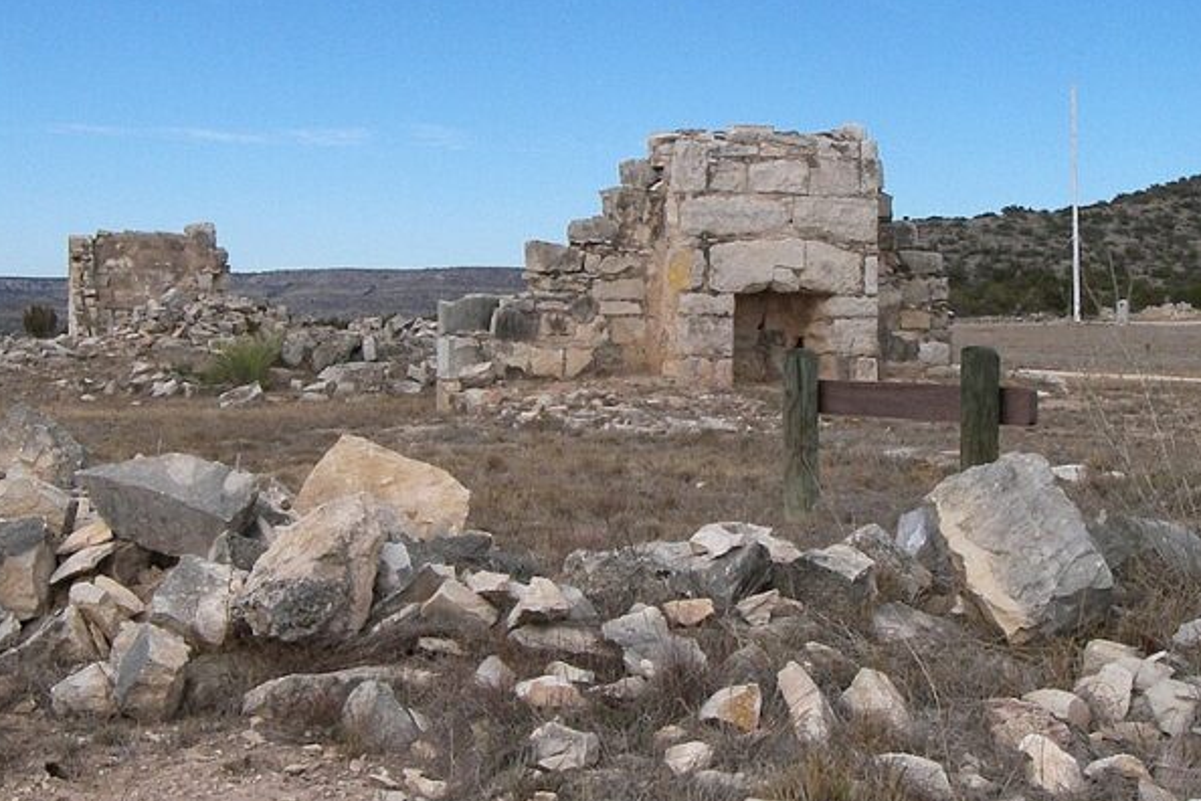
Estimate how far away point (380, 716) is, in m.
4.555
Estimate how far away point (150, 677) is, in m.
4.812
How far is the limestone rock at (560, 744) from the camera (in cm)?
438.7
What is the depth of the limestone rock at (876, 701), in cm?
455.1
